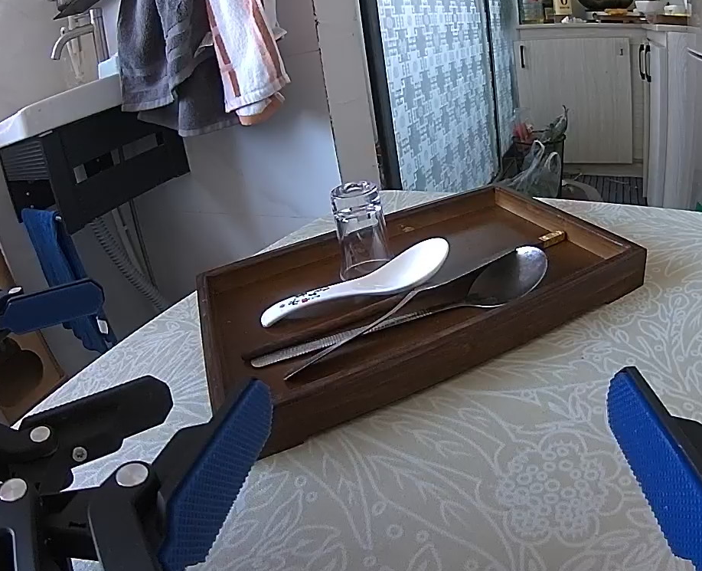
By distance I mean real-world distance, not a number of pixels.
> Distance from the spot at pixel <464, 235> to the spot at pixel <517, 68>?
About 188.3 centimetres
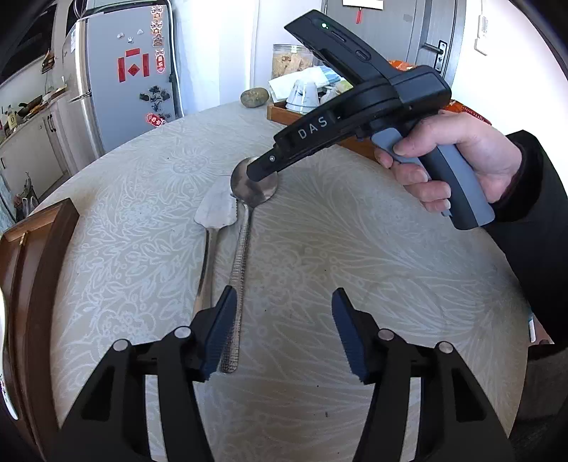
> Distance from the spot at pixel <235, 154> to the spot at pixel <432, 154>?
About 22.1 centimetres
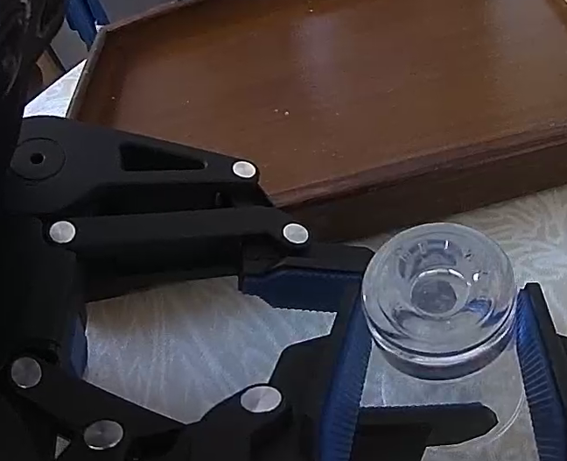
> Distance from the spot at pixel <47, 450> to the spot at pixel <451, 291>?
About 8.8 centimetres
